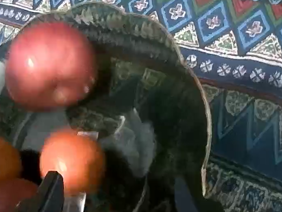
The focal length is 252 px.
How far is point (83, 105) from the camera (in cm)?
21.9
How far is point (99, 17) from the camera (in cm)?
18.8
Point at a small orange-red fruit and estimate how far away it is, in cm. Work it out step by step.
Position in the image: (74, 160)
Edges: (45, 141), (100, 182)
Size in pixels = √((100 - 45)² + (182 - 141)²) = 69 px
True size ≈ 4.8 cm
Distance from the camera = focal length · true size / size in pixels = 252 · 4.8 / 69 = 17.5 cm
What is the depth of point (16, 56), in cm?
17.3
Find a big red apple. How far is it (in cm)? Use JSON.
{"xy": [49, 66], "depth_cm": 17.0}
